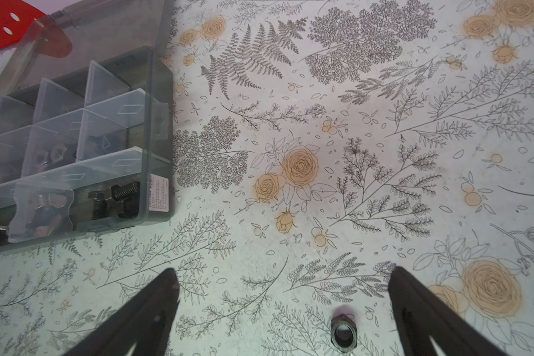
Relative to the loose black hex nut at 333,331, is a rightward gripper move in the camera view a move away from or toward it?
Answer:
toward
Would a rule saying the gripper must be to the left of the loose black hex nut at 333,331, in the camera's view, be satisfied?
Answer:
yes
